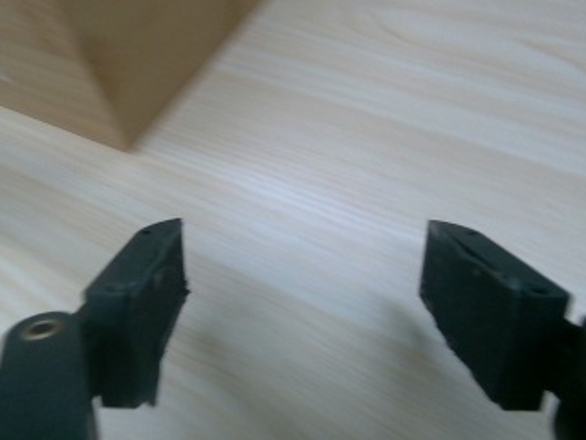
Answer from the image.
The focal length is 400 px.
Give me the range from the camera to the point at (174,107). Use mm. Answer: 160 mm.
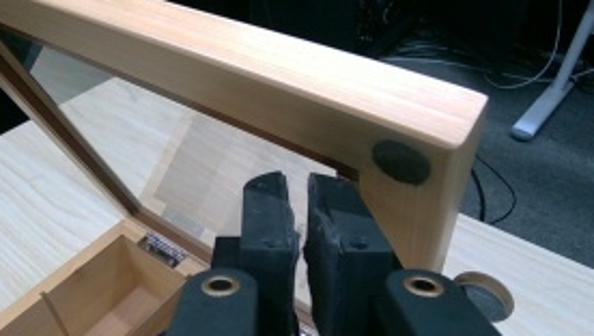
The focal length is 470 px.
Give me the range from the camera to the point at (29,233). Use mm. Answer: 431 mm.
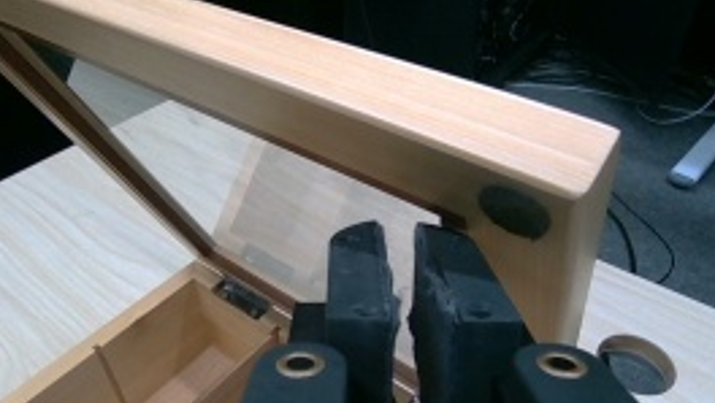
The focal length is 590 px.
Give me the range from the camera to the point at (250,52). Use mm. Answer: 104 mm.
